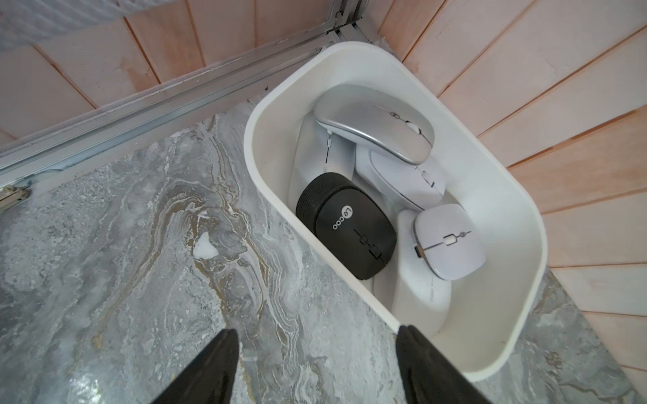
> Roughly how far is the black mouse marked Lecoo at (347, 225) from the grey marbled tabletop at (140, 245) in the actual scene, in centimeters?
approximately 16.6 centimeters
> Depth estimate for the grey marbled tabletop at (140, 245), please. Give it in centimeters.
approximately 18.1 centimeters
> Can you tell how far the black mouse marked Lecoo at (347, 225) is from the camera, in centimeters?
approximately 18.0 centimeters
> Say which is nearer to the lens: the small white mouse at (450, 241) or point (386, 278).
the small white mouse at (450, 241)
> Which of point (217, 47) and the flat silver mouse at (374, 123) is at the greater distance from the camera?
point (217, 47)
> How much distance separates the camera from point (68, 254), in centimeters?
approximately 16.9 centimeters
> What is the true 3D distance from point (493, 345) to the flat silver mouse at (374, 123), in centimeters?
approximately 18.3 centimeters
